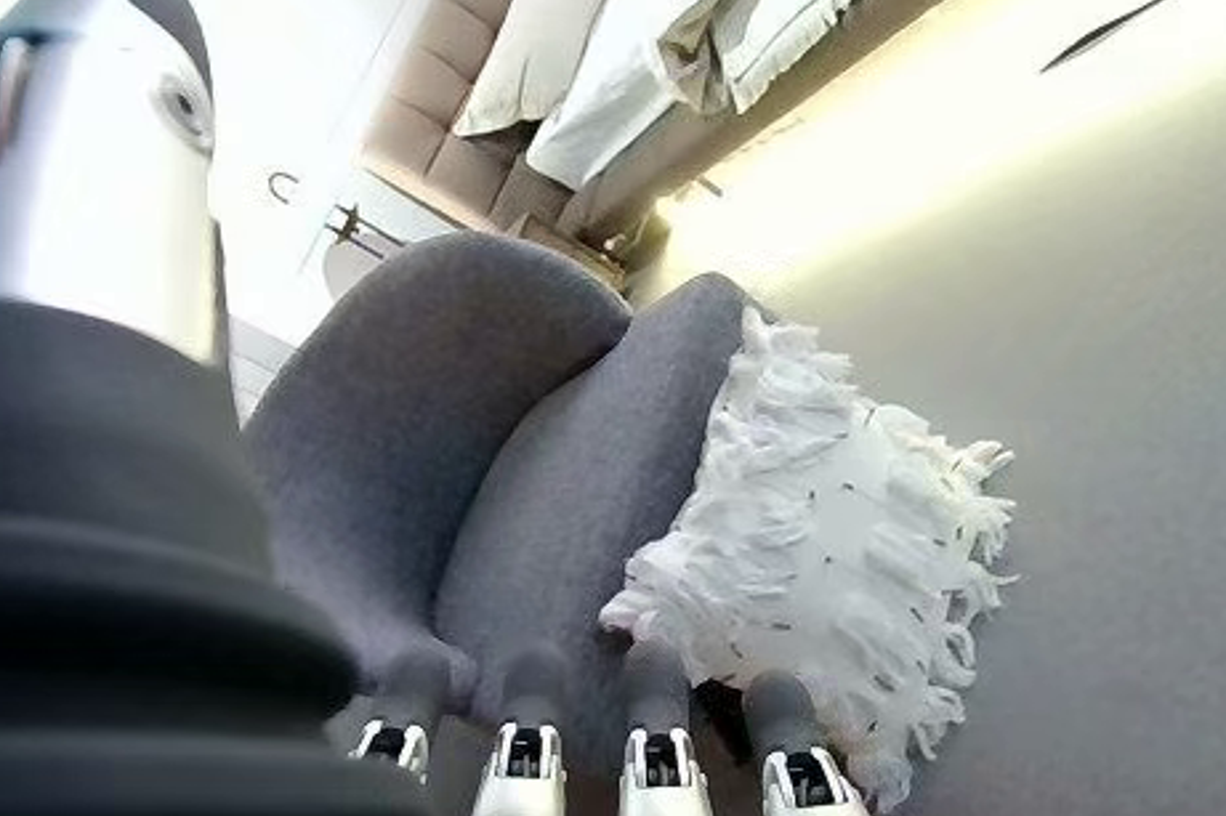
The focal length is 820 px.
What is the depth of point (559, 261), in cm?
110.9
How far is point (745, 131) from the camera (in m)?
1.665
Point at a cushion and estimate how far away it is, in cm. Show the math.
Location: (828, 554)
Endpoints: (698, 476), (972, 646)
Size in the image = sqrt((972 - 698)**2 + (646 - 476)**2) = 322 px
True size ~ 33.4 cm
Distance = focal length * true size / size in the image = 820 * 33.4 / 322 = 85.1 cm
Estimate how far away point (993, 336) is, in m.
1.048
